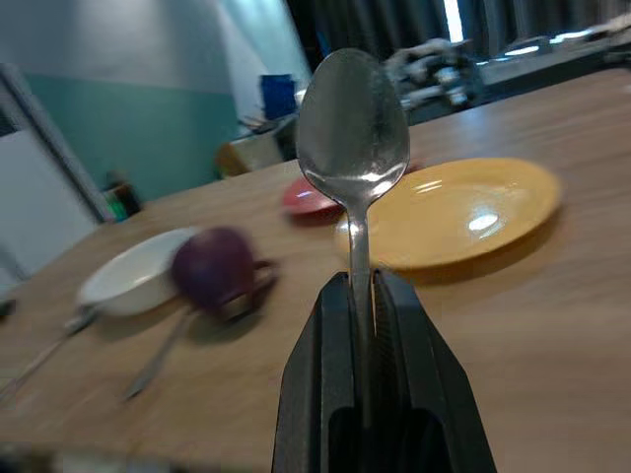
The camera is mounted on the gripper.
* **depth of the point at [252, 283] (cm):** 34.3
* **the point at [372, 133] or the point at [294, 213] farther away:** point at [294, 213]
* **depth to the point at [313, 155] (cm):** 13.7
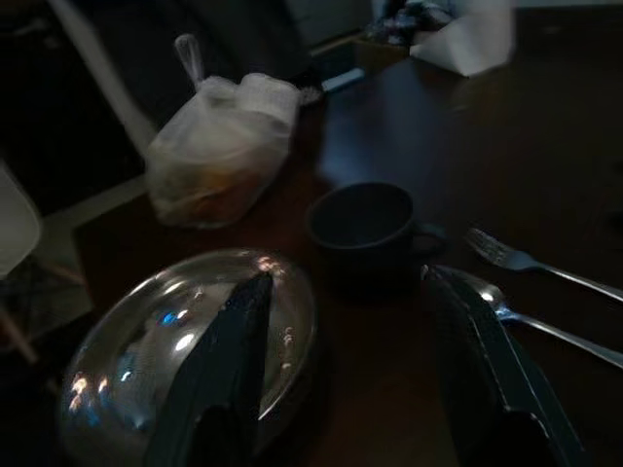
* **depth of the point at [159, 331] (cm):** 30.2
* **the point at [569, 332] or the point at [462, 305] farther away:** point at [569, 332]
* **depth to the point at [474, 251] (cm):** 35.7
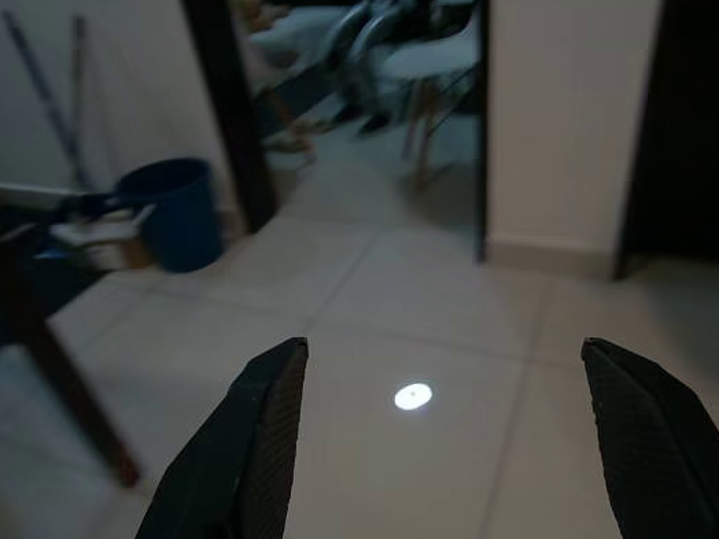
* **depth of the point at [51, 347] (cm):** 88.7
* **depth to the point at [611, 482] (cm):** 9.2
